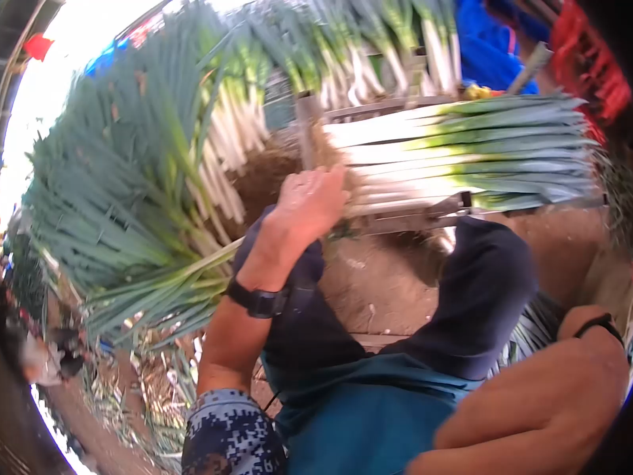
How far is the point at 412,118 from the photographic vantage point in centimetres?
51.7

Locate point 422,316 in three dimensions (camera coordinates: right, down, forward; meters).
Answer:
(0.356, 0.258, 0.722)

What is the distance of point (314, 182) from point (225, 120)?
24.82 inches

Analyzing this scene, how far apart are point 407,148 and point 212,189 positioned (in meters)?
0.624

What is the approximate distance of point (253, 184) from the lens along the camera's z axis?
2.640 ft

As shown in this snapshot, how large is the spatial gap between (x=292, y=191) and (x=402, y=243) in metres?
0.514

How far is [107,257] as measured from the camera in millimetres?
623

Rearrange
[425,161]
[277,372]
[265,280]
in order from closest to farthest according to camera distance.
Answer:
1. [265,280]
2. [277,372]
3. [425,161]

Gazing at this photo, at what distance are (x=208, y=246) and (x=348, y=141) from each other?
23.38 inches

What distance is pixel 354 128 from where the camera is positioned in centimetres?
56.7

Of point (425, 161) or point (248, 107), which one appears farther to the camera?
point (248, 107)

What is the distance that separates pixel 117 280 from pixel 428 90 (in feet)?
4.298

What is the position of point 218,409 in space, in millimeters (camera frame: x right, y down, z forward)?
(-102, 190, 202)

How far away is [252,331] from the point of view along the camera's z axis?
11.01 inches

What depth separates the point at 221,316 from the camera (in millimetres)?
271

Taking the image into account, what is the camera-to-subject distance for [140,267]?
68.6 cm

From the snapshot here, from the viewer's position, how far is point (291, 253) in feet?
0.903

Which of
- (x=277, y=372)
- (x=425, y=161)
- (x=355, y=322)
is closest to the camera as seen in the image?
(x=277, y=372)

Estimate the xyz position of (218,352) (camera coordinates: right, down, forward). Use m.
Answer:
(-0.118, 0.143, 0.259)

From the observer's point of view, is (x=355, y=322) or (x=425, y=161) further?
(x=355, y=322)

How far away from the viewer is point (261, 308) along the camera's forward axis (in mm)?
276

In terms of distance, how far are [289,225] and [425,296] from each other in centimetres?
62.4
